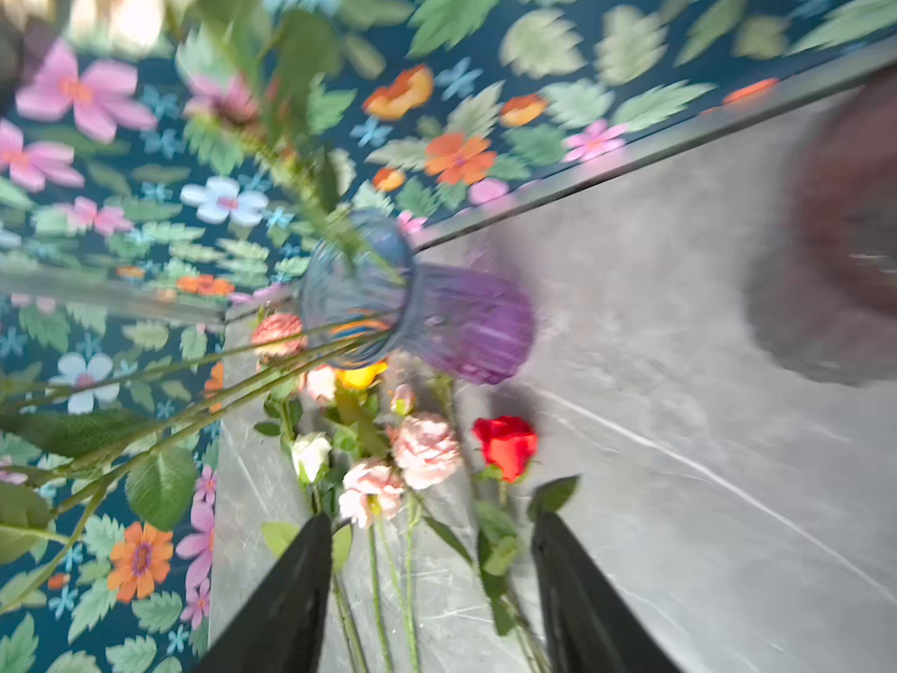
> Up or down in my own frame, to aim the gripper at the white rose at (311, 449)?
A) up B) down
B
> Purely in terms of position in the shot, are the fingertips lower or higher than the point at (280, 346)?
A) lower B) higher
A
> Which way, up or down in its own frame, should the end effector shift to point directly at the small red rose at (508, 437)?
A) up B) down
B
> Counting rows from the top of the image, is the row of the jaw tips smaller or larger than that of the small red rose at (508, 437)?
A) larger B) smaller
A
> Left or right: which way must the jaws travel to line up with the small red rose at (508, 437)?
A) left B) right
B
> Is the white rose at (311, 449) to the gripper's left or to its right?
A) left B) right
A
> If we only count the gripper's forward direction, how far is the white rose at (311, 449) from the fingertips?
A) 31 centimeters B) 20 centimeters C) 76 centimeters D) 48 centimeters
A
